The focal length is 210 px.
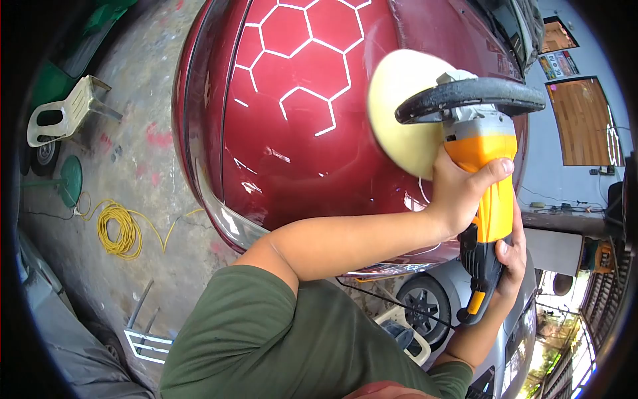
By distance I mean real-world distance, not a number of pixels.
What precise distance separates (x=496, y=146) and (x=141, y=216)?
63.83 inches

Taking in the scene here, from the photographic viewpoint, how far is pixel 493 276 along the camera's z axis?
7.63 inches

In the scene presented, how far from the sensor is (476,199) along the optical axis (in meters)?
0.177

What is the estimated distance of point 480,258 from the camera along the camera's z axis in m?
0.201

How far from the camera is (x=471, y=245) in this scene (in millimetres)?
211

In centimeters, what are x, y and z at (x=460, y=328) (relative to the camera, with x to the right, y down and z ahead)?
(27.1, 25.4, 28.9)

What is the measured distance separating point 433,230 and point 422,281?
176.9 cm

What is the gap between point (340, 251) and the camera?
0.258 metres

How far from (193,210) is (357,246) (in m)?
1.278

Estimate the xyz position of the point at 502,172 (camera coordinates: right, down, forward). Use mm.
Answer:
(186, -32, 155)

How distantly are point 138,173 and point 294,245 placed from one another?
55.32 inches

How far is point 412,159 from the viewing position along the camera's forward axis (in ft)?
0.960

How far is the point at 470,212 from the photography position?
18.7 cm

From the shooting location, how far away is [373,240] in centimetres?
24.5

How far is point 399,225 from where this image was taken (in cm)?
23.8

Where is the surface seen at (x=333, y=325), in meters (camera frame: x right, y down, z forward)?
(0.009, 0.155, 0.229)

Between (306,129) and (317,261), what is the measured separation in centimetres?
36.7
